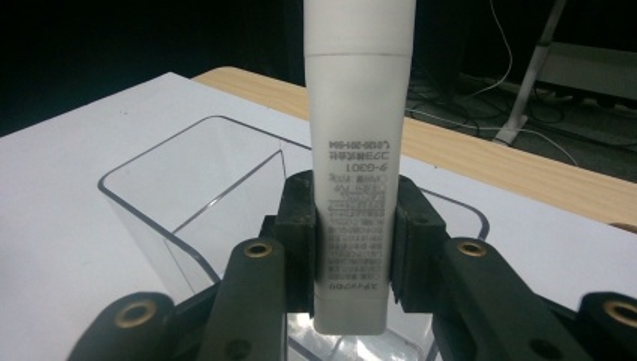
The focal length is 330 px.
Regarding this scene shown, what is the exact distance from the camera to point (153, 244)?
12.3cm

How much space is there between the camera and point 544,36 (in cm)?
115.7

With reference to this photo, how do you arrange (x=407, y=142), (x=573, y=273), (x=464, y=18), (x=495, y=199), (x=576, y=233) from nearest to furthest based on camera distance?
(x=573, y=273), (x=576, y=233), (x=495, y=199), (x=407, y=142), (x=464, y=18)

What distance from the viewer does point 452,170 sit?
29.7 cm

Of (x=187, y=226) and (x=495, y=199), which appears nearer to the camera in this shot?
(x=187, y=226)

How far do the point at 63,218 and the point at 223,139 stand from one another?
183mm

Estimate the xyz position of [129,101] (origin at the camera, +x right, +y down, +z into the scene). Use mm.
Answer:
(-234, -99, 405)

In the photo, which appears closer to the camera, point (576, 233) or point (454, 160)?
point (576, 233)

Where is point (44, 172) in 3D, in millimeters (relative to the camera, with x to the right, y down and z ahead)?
(-250, -8, 297)

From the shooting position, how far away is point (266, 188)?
16.2 cm

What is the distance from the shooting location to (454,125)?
1433 millimetres

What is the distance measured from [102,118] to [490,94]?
1740 mm

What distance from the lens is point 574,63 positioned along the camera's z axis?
3.751 feet

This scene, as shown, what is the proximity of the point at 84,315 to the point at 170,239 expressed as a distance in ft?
0.441

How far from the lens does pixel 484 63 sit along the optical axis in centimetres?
165.8

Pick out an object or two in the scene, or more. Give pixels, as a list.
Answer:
- tube [359, 151]

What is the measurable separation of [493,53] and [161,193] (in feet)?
6.081

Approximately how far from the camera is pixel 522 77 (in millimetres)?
1588
